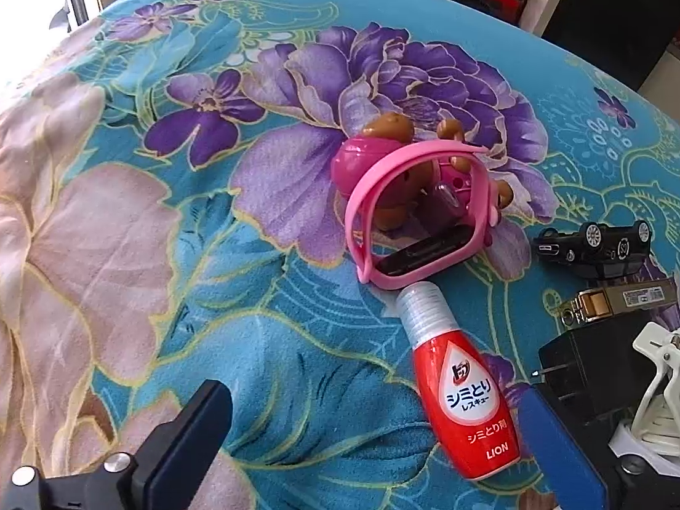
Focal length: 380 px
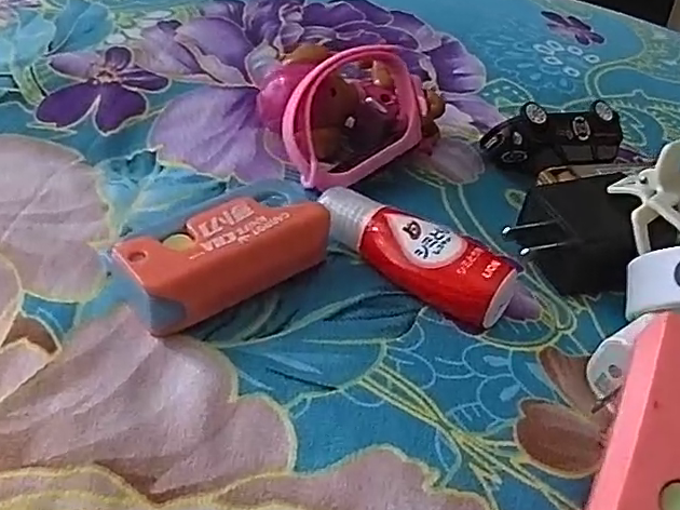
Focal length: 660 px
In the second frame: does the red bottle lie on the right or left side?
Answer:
right
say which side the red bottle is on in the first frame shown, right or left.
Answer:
right
